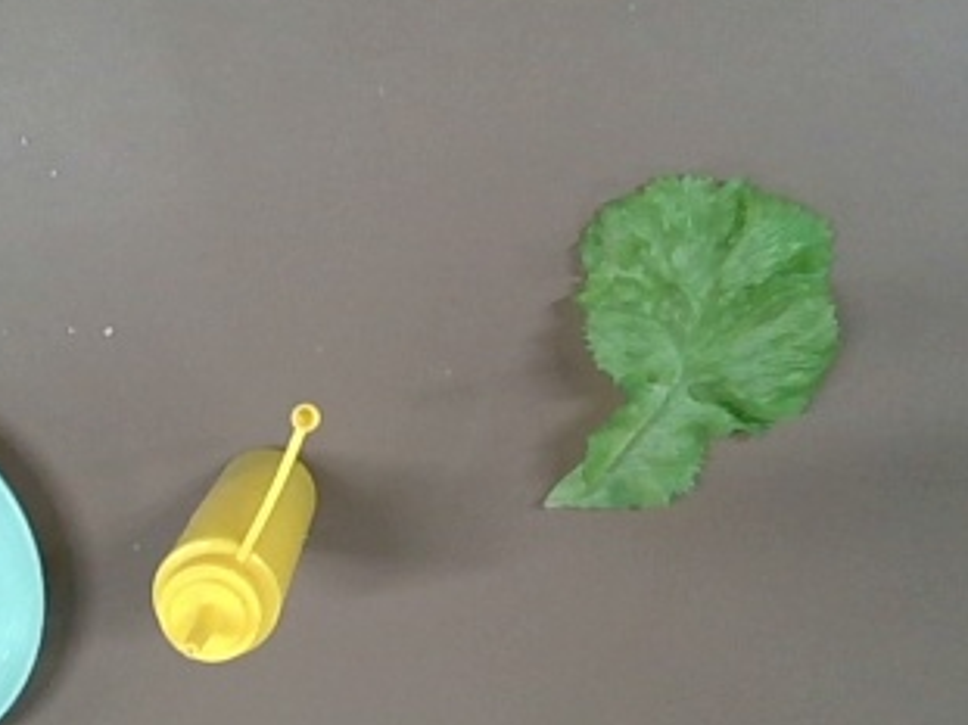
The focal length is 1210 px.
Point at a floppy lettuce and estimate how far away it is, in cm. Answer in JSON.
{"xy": [711, 322], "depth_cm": 53.7}
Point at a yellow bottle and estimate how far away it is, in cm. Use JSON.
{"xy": [225, 574], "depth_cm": 43.2}
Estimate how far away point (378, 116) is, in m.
0.538
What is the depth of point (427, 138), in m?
0.538
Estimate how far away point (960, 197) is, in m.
0.523
